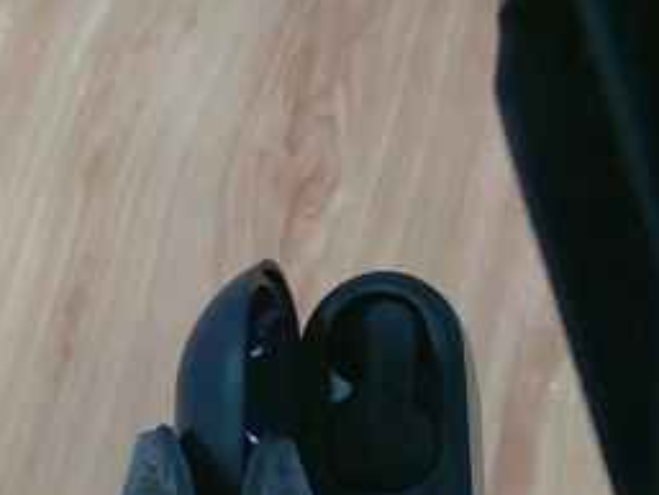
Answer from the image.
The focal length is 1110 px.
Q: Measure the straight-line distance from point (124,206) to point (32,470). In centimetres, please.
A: approx 11.3 centimetres
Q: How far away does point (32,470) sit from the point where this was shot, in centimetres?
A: It's 40.4 centimetres away.
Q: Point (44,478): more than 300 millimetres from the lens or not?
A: Yes
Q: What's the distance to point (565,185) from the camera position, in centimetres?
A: I'd estimate 10.3 centimetres.
